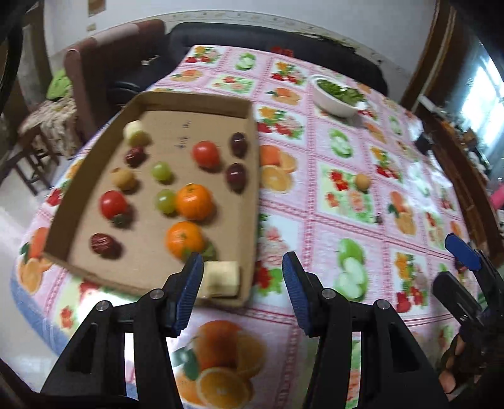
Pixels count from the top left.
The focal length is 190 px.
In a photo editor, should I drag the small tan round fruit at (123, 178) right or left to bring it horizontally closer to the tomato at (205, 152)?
right
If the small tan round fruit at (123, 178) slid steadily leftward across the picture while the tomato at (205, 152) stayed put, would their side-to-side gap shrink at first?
no
